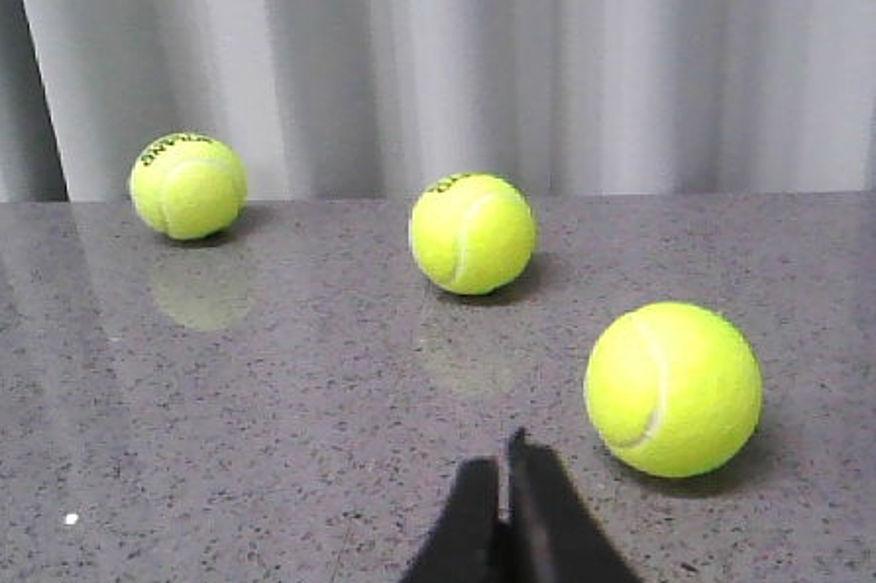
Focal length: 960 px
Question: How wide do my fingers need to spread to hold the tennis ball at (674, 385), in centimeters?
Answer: Roughly 6.7 cm

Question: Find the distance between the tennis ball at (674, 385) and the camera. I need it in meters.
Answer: Roughly 0.351 m

